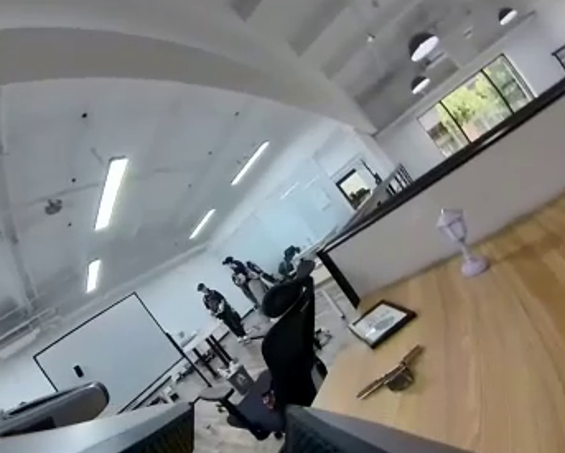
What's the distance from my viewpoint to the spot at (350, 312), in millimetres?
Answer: approx. 2863 mm
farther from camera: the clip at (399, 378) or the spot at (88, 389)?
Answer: the clip at (399, 378)
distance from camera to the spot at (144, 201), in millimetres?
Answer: approx. 4483 mm
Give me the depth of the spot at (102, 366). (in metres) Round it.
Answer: approx. 1.68 m
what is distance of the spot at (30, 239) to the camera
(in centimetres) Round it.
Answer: approx. 258 cm
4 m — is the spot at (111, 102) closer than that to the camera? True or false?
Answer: true
